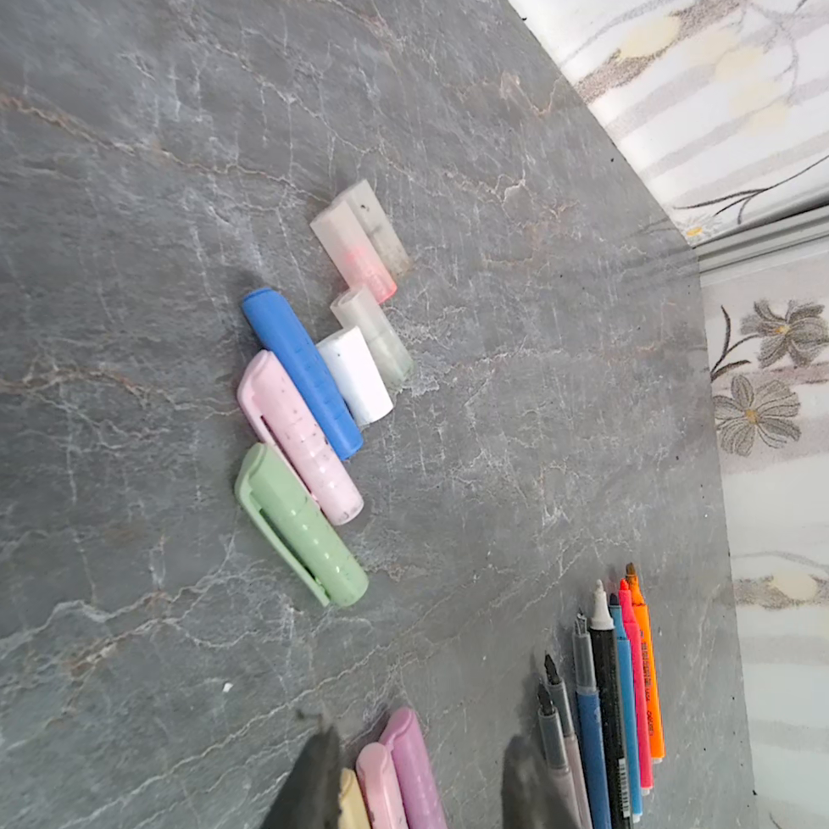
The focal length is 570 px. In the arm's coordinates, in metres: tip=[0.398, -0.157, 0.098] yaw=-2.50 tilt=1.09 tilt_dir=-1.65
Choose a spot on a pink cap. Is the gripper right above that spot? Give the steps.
Pink cap: pixel (272, 403)
Where the gripper would land: (167, 704)
Gap right in the image ≈ 0.018 m
Gap up in the image ≈ 0.076 m
Image right, in the arm's axes = (cos(yaw), sin(yaw)) = (cos(-2.50), sin(-2.50)) = (-0.801, -0.598)
Image up, in the arm's axes = (-sin(yaw), cos(yaw)) = (0.598, -0.801)
Move = gap right · image right + gap up · image up = 0.018 · (-0.801, -0.598) + 0.076 · (0.598, -0.801) = (0.031, -0.072) m
Goal = tip + move = (0.398, -0.157) + (0.031, -0.072) = (0.429, -0.229) m
Distance to move = √(0.031² + (-0.072)²) = 0.078 m
Lined up (within 0.02 m)? 0.078 ≥ 0.02, so no
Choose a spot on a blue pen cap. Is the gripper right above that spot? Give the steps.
Blue pen cap: pixel (266, 308)
Where the gripper would land: (167, 704)
Gap right in the image ≈ 0.013 m
Gap up in the image ≈ 0.103 m
Image right, in the arm's axes = (cos(yaw), sin(yaw)) = (cos(-2.50), sin(-2.50)) = (-0.801, -0.598)
Image up, in the arm's axes = (-sin(yaw), cos(yaw)) = (0.598, -0.801)
Move = gap right · image right + gap up · image up = 0.013 · (-0.801, -0.598) + 0.103 · (0.598, -0.801) = (0.051, -0.090) m
Goal = tip + move = (0.398, -0.157) + (0.051, -0.090) = (0.449, -0.247) m
Distance to move = √(0.051² + (-0.090)²) = 0.103 m
Lined up (within 0.02 m)? 0.103 ≥ 0.02, so no
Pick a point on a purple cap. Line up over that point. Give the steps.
Purple cap: pixel (402, 735)
Where the gripper would land: (167, 704)
Gap right in the image ≈ 0.082 m
Gap up in the image ≈ -0.019 m
Image right, in the arm's axes = (cos(yaw), sin(yaw)) = (cos(-2.50), sin(-2.50)) = (-0.801, -0.598)
Image up, in the arm's axes = (-sin(yaw), cos(yaw)) = (0.598, -0.801)
Move = gap right · image right + gap up · image up = 0.082 · (-0.801, -0.598) + (-0.019) · (0.598, -0.801) = (-0.077, -0.034) m
Goal = tip + move = (0.398, -0.157) + (-0.077, -0.034) = (0.321, -0.191) m
Distance to move = √((-0.077)² + (-0.034)²) = 0.084 m
Already lined up (within 0.02 m)? 0.084 ≥ 0.02, so no
